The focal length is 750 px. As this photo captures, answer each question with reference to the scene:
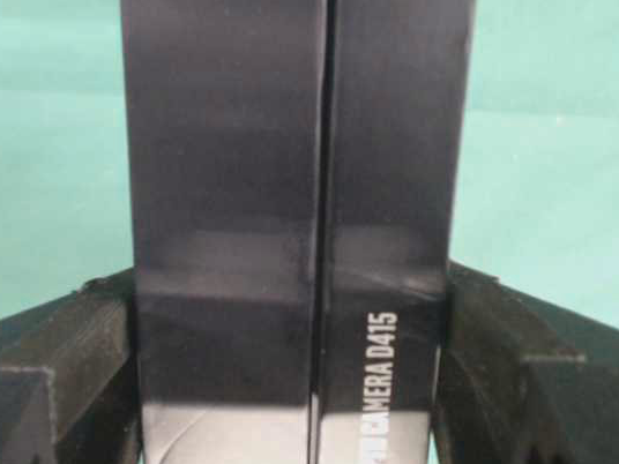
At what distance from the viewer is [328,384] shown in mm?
130

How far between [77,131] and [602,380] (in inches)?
11.27

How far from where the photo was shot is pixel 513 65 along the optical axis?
34.4cm

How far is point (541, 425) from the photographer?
87 mm

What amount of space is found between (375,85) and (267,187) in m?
0.023

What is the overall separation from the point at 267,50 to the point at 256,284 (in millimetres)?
38

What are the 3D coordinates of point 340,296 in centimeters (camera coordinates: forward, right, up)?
(12.4, 0.5, -1.1)

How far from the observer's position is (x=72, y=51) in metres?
0.320

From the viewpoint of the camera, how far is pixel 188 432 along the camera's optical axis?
0.435 feet

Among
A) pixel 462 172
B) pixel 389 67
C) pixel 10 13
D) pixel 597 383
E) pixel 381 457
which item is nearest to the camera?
pixel 597 383

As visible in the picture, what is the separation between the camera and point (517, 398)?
94 millimetres

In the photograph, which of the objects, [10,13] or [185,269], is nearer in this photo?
[185,269]

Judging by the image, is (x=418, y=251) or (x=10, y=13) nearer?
(x=418, y=251)

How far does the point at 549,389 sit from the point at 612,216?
1.028 ft

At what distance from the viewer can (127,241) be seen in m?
0.347

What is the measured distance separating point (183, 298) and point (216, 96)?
0.111 ft

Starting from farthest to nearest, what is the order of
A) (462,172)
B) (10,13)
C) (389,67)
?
(462,172) → (10,13) → (389,67)

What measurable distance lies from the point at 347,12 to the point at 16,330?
0.216ft

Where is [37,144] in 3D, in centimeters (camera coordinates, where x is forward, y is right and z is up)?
(33.1, -12.2, 3.9)

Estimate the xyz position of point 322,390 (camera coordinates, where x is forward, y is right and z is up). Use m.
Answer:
(0.131, 0.002, -0.028)

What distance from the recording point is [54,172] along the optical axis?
0.335 m

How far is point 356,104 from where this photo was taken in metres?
0.114

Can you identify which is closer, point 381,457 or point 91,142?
point 381,457
